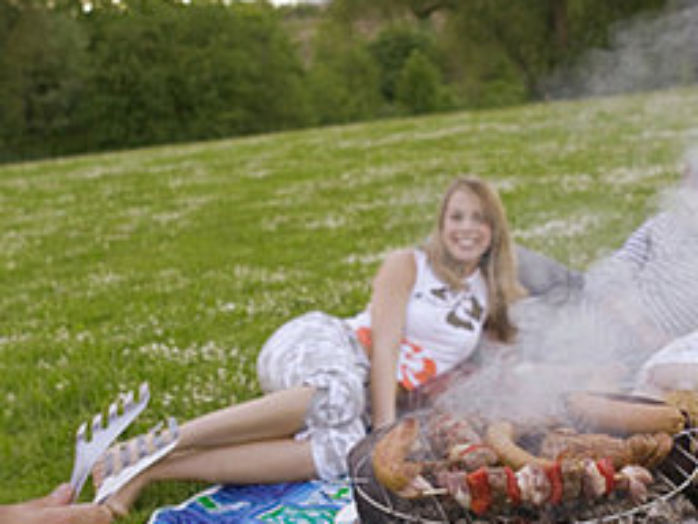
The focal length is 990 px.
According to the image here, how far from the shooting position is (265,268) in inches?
392

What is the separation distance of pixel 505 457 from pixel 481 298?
297 centimetres

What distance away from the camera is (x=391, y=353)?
5341mm

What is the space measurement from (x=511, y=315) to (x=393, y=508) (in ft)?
10.4

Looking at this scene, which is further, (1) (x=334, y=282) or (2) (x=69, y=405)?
(1) (x=334, y=282)

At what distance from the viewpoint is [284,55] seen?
50.1 metres

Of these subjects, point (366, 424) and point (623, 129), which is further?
point (623, 129)

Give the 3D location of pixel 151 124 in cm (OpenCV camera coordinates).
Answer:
(-934, -647, 4698)

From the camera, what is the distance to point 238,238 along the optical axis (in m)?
11.8

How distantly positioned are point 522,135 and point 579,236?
855cm

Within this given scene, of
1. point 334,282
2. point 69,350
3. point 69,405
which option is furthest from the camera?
point 334,282

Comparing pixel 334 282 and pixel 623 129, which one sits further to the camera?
pixel 623 129

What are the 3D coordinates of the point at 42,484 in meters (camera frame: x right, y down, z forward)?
(-1.61, 1.17, 5.14)

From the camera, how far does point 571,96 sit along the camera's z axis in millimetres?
10714

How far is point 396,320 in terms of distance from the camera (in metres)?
5.41

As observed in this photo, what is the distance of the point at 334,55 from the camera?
51.5 metres

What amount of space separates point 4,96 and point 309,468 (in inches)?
1512

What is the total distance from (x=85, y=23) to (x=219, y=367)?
43.5 metres

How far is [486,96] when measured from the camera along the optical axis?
70.3 ft

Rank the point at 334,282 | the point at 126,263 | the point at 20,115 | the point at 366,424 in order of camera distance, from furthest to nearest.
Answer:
the point at 20,115 > the point at 126,263 > the point at 334,282 > the point at 366,424

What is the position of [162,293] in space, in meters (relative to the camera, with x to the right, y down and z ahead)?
(-1.74, 0.30, 9.21)

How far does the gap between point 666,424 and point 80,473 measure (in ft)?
5.34

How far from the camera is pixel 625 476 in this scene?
2.53 meters
